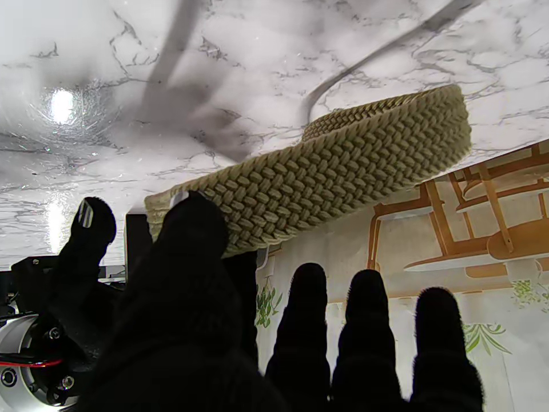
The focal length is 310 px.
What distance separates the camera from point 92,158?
283 mm

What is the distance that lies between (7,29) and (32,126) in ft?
0.304

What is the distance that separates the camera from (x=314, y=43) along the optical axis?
0.176 meters

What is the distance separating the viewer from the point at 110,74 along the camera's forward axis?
18.5cm

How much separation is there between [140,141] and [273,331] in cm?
74.8

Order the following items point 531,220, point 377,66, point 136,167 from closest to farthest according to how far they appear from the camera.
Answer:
1. point 377,66
2. point 136,167
3. point 531,220

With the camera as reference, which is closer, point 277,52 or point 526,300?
point 277,52

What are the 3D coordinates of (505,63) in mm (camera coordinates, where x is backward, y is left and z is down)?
(-209, -159, -98)

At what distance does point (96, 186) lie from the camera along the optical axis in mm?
347

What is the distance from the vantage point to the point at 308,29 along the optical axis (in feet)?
0.547

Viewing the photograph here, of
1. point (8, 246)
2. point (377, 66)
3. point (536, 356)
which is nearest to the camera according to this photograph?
point (377, 66)

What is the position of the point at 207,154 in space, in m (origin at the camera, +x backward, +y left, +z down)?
(-0.300, 0.063, -0.048)

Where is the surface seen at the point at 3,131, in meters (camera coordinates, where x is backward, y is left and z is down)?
(-0.228, 0.189, -0.051)

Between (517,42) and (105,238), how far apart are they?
34.1 centimetres

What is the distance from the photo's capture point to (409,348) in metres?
0.593

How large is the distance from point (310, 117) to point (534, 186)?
0.492m

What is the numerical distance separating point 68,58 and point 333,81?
153 mm

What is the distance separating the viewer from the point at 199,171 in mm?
338

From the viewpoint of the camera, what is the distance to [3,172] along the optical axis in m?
0.290

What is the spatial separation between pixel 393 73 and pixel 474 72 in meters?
0.062

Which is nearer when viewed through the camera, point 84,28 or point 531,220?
point 84,28

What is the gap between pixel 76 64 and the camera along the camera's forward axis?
17.6 centimetres

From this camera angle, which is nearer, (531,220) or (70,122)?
(70,122)
